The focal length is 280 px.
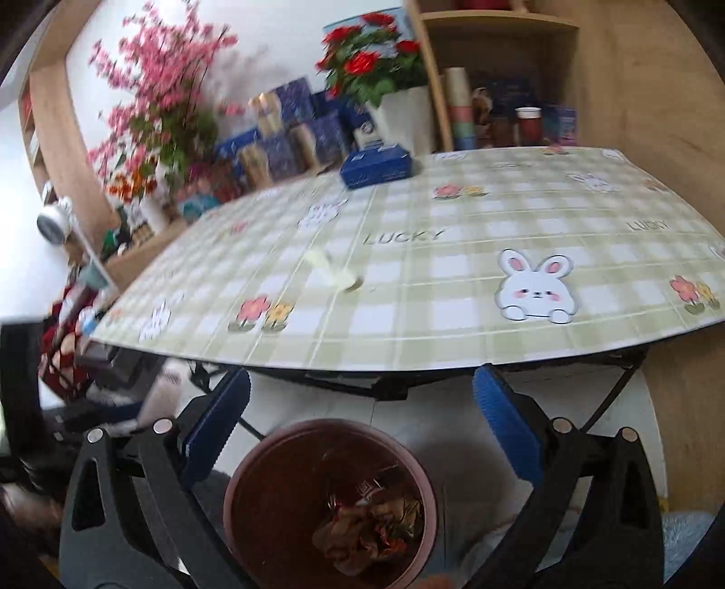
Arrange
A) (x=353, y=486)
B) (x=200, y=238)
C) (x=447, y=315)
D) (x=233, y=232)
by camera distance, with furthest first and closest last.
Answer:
1. (x=200, y=238)
2. (x=233, y=232)
3. (x=353, y=486)
4. (x=447, y=315)

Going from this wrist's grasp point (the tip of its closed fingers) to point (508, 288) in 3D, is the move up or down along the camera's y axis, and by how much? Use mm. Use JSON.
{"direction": "up", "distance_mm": 38}

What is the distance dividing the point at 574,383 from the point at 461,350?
2.050 feet

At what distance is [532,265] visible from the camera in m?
0.22

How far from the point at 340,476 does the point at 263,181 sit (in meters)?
0.94

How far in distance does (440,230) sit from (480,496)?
0.54m

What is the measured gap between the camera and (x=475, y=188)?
14.85 inches

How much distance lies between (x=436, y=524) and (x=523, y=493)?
387 mm

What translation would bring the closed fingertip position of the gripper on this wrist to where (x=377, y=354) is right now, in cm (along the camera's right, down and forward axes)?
(0.9, 1.1, 7.1)

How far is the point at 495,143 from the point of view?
24.39 inches

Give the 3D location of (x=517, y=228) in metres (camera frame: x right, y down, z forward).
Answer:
(0.172, -0.069, 0.273)

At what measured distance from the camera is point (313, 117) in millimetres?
774

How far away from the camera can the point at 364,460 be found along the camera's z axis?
37.8cm

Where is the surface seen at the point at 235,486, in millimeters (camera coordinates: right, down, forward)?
(-165, 253, 266)

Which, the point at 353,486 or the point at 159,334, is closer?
the point at 159,334

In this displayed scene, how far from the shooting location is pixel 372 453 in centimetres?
34.3

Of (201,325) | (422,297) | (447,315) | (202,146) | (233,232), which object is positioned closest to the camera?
(447,315)

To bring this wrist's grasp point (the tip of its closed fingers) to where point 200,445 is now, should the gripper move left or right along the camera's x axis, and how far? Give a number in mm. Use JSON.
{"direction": "left", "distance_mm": 51}

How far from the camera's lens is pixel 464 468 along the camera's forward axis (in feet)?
1.61

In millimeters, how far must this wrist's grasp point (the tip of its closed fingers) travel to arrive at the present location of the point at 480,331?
104

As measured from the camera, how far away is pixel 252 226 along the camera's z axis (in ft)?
1.65

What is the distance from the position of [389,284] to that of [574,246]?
200 mm

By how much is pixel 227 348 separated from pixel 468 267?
9.67 inches

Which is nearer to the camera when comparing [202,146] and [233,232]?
[233,232]

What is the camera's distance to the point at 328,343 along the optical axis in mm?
221

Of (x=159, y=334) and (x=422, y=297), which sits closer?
(x=422, y=297)

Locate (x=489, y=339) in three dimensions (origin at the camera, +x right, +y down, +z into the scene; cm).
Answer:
(9.0, 3.5, 18.2)
